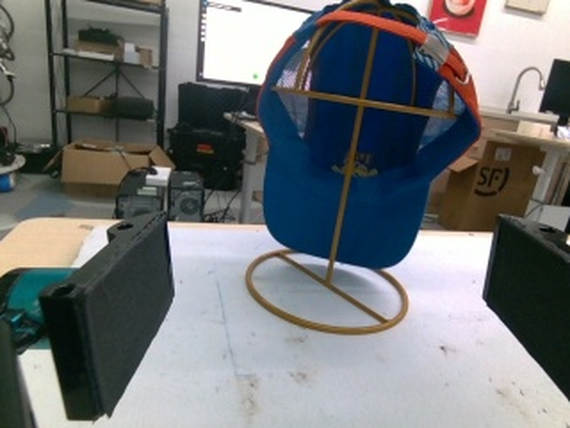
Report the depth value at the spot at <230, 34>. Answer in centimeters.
Maybe 167.6 cm.
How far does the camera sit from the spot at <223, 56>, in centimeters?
It's 169.6 cm away.
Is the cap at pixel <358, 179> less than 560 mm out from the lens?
yes
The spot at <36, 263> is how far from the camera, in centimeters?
38.4 cm, roughly.
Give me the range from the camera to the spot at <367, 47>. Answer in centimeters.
Depth: 32.6 cm.
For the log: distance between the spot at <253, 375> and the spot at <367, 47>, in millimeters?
273 mm
